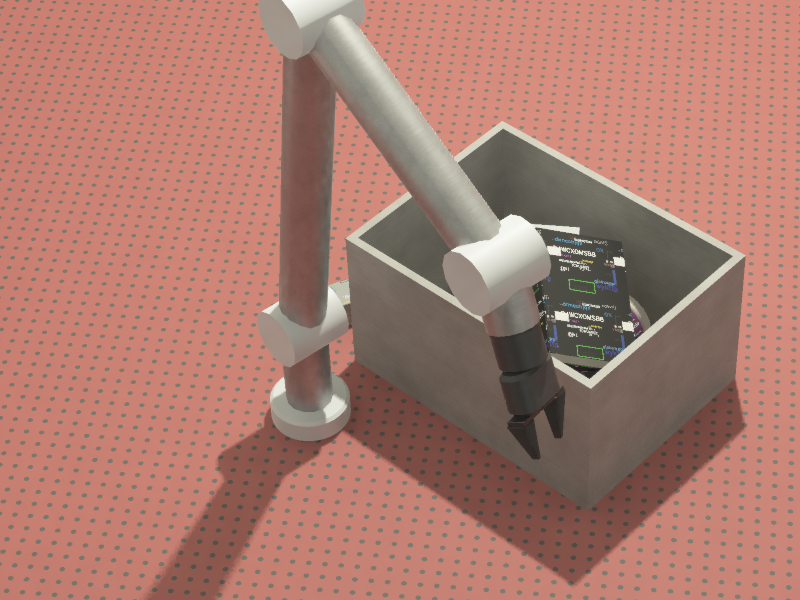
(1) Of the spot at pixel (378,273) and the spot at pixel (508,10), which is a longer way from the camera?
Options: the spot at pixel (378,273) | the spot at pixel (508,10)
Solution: the spot at pixel (508,10)
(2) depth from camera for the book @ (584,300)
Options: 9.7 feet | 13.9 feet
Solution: 9.7 feet
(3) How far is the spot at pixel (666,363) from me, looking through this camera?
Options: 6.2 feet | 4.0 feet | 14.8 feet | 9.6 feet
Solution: 9.6 feet
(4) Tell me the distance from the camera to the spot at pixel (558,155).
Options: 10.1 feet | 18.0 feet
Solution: 10.1 feet
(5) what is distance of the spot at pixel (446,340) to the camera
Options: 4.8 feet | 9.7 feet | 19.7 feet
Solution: 9.7 feet
